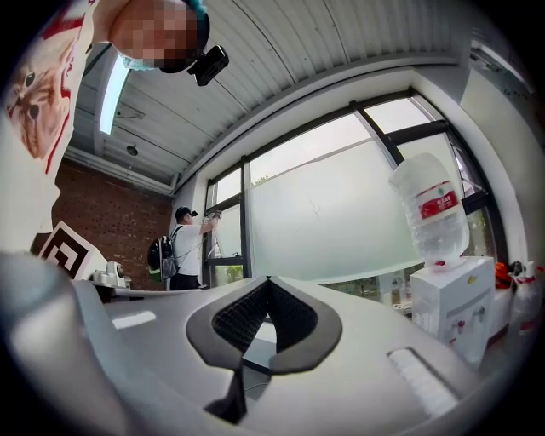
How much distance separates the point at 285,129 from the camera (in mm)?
1470

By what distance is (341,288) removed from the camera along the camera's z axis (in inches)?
36.49

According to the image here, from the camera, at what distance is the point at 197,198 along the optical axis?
1984mm

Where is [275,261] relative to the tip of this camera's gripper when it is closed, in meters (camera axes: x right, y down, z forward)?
(0.036, 0.423, 1.164)

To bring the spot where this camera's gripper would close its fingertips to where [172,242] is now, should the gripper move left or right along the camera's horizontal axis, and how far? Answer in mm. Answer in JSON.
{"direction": "left", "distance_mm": 997}

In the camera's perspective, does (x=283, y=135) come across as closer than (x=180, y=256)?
No

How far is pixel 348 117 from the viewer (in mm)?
1169

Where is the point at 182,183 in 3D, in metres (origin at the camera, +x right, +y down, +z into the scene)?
(-1.889, -0.665, 2.353)

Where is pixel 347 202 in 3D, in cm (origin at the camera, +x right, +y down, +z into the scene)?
(65.2, -11.2, 102.6)

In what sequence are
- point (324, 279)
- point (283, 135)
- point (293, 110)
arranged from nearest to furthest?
1. point (324, 279)
2. point (293, 110)
3. point (283, 135)

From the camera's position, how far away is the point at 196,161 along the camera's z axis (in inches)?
78.71

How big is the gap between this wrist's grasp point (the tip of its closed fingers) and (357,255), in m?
1.08

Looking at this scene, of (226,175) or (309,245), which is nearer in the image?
(309,245)

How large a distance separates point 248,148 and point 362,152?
56.97 inches

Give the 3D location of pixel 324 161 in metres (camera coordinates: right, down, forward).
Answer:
(0.529, -0.556, 1.225)

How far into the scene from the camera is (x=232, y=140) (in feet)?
5.43

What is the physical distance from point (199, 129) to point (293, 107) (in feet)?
4.47

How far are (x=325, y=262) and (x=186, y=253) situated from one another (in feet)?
4.29

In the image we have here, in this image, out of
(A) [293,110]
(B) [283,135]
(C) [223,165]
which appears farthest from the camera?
(C) [223,165]

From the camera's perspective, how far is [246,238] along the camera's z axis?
1430 millimetres

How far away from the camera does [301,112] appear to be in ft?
4.12

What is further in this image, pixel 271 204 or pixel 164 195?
pixel 164 195

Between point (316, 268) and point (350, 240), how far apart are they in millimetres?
375

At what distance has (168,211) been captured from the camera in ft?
7.80

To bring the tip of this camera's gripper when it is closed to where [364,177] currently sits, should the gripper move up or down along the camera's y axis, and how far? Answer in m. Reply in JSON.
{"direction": "up", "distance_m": 0.387}

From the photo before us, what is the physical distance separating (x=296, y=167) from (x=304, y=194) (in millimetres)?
357

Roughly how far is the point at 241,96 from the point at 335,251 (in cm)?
200.5
